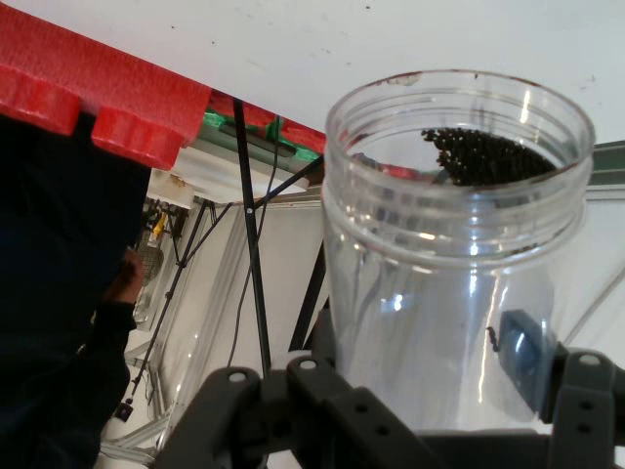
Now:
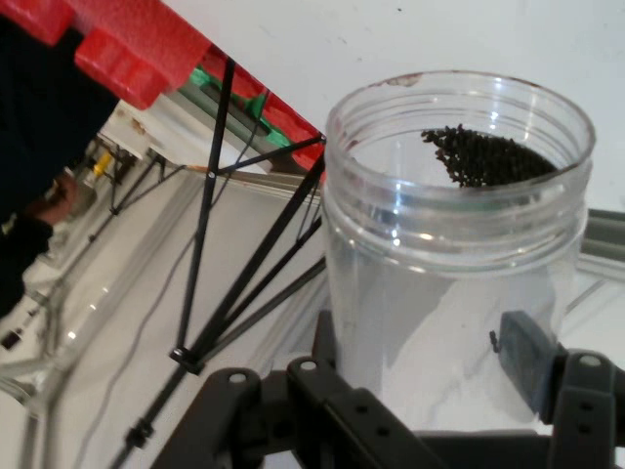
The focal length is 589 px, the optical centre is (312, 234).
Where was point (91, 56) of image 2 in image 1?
[105, 134]
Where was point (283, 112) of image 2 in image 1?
[301, 129]
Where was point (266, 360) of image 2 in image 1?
hidden
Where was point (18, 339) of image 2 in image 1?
[130, 409]
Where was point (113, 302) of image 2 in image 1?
[206, 347]
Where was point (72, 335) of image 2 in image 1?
[179, 388]
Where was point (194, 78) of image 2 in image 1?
[211, 122]
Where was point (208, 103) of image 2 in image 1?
[231, 141]
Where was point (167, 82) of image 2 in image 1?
[182, 137]
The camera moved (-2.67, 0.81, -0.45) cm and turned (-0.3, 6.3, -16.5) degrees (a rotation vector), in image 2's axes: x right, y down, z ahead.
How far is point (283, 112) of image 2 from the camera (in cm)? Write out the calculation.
In image 1: (301, 129)
Lens distortion: small
Corrected for the turn = (301, 129) rotated by (0.3, -6.3, 16.5) degrees = (268, 117)
Disparity in x = 268 - 283 = -15 px
Pixels from centre = 268 - 312 = -44 px
Depth = (focal length × move right - pixels from centre × move ahead) / disparity = (589 × (-2.67) - (-44) × (-0.45)) / (-15) = (-1572.63 - 19.8) / (-15) = -1592.43 / (-15) = 106.2 cm
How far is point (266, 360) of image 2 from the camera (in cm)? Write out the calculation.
In image 1: hidden, so can't triangulate
Depth ≈ 116.5 cm
